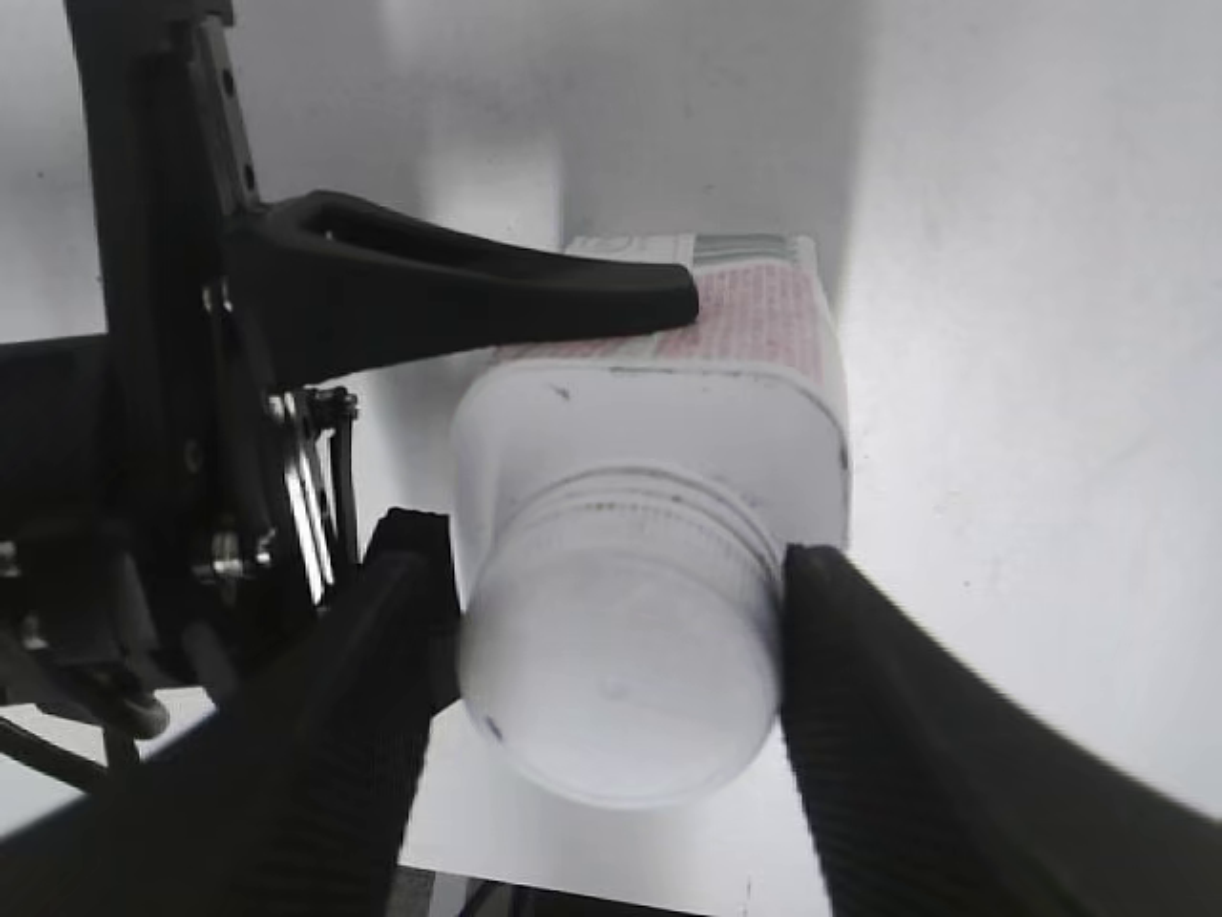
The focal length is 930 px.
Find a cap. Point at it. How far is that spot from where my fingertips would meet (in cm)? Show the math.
Where the fingertips would meet: at (606, 620), depth ≈ 12.1 cm
Cap: at (621, 669), depth ≈ 9.5 cm
Ahead = object depth - fingertip depth = 9.5 - 12.1 = -2.6 cm
Right of the fingertips ≈ 0.2 cm
Down from the fingertips ≈ -0.1 cm
Distance = sqrt(ahead^2 + right^2 + down^2) = sqrt((-2.6)^2 + 0.2^2 + (-0.1)^2) = 2.6 cm
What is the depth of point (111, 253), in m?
0.122
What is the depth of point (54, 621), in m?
0.119
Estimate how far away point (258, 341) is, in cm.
12.3
